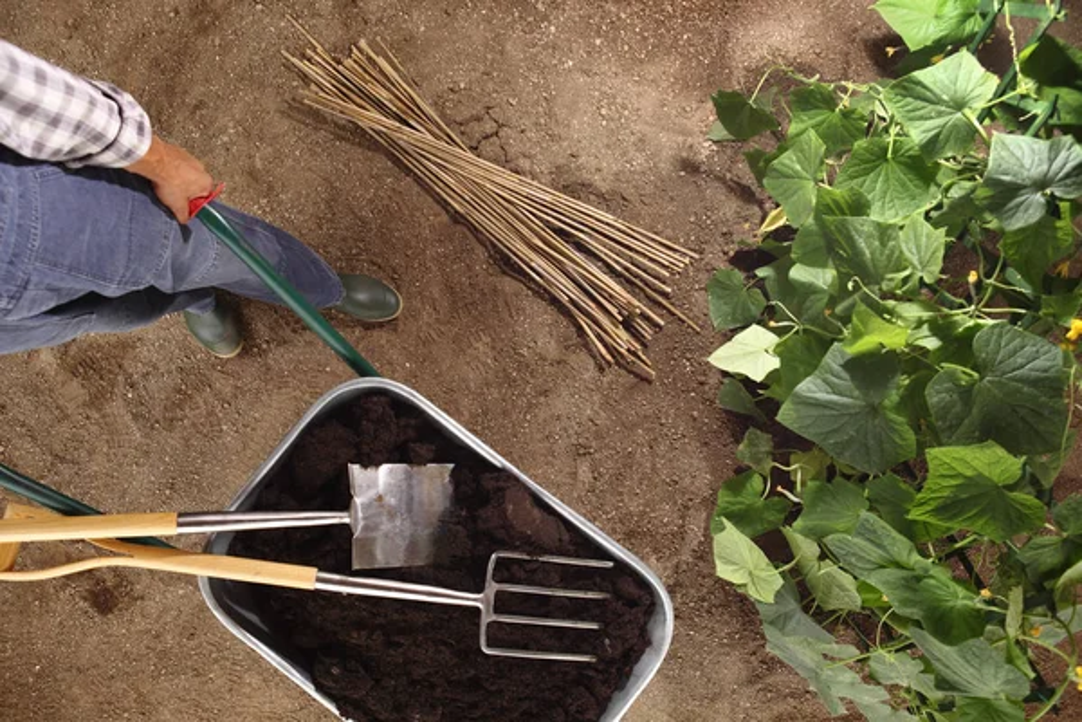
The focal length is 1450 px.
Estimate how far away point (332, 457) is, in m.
2.58
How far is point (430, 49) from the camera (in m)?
3.33
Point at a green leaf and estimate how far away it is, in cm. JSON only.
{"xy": [1003, 394], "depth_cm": 241.9}
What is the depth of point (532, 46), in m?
3.31
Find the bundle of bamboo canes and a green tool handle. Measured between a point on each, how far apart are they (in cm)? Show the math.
Bundle of bamboo canes: at (509, 208), depth: about 324.2 cm
Green tool handle: at (285, 291), depth: about 253.8 cm
Gap in the image plane: about 43.4 cm
Depth gap = 324.2 - 253.8 = 70.4 cm
Distance = sqrt(gap in the image plane^2 + depth gap^2) = sqrt(43.4^2 + 70.4^2) = 82.7 cm
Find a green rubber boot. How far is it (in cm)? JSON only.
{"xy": [368, 298], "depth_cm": 319.9}
